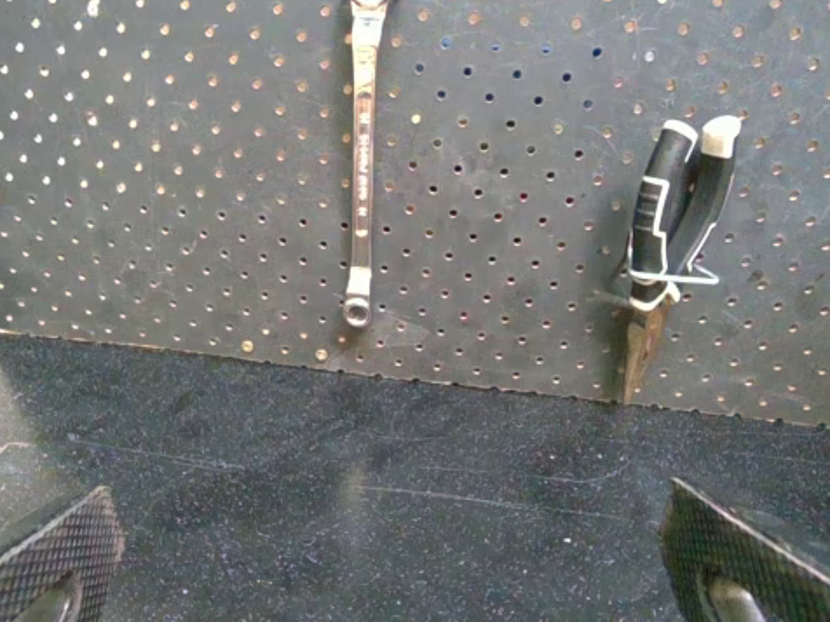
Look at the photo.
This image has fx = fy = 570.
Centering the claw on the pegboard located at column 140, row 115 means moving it 6.2 inches left and 1.1 inches up.
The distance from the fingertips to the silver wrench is 9.9 inches.
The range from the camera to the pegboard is 13.1 inches.
